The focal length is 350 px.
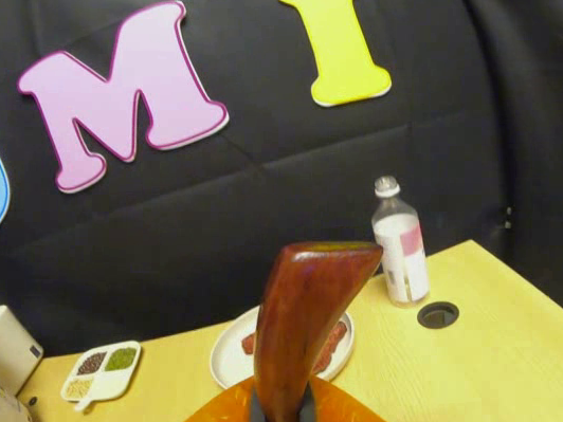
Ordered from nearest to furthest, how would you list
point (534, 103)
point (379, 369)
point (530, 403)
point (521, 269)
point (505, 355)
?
point (530, 403) < point (505, 355) < point (379, 369) < point (534, 103) < point (521, 269)

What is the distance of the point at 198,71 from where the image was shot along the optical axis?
542 mm

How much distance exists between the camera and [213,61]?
21.30 inches

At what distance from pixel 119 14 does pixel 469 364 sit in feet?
2.685

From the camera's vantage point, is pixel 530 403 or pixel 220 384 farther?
pixel 220 384

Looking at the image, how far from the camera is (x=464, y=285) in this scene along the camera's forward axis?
1.395 feet

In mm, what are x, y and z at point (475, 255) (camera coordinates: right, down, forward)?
(313, 77, 480)

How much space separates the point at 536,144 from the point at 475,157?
15.3 cm

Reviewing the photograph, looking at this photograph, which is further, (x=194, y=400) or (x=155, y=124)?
(x=155, y=124)

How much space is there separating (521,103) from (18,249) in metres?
1.161

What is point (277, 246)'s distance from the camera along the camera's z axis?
0.657m

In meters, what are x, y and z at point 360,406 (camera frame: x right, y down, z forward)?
(0.029, 0.081, 0.103)

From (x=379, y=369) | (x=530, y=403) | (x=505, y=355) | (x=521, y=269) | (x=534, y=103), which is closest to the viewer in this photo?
(x=530, y=403)

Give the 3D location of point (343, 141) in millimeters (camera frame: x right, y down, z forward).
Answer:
(115, -148, 613)

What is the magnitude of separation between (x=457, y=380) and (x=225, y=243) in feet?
1.586

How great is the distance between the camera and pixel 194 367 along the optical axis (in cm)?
45.0

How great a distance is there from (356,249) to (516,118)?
2.476 ft

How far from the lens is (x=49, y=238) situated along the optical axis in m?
0.590

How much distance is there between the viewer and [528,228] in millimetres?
662

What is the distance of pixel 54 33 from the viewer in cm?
46.9

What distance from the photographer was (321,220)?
0.652 metres

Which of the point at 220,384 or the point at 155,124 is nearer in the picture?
the point at 220,384

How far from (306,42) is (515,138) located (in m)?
0.509
